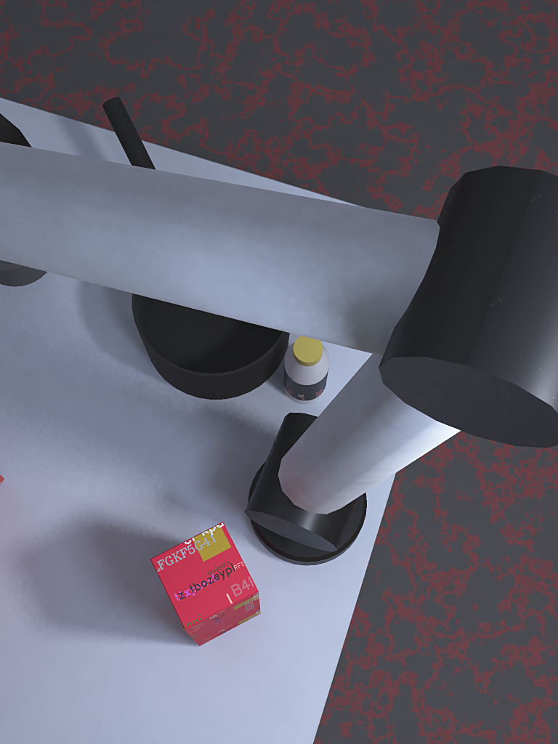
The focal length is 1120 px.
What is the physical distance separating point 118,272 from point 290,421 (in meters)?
0.46

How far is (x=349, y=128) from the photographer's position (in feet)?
7.11

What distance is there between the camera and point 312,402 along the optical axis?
4.050 feet

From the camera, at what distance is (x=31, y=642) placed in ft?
3.80

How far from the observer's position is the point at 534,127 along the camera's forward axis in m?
2.17

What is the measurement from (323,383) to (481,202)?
2.220 feet

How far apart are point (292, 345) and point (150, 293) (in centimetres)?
53.4

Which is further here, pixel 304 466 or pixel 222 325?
pixel 222 325

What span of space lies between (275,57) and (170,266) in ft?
5.60

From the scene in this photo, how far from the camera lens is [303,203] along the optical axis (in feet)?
1.91

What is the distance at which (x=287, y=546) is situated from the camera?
115.4 centimetres

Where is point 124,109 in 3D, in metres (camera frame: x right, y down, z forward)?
(-0.168, -0.286, 1.215)

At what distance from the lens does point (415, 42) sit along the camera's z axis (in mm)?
2227

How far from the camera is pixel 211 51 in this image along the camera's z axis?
221.8 cm

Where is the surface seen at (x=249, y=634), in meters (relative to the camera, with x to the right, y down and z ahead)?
(-0.031, 0.273, 1.161)

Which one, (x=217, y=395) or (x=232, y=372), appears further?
(x=217, y=395)

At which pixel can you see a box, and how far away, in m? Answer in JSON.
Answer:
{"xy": [208, 584], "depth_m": 0.974}
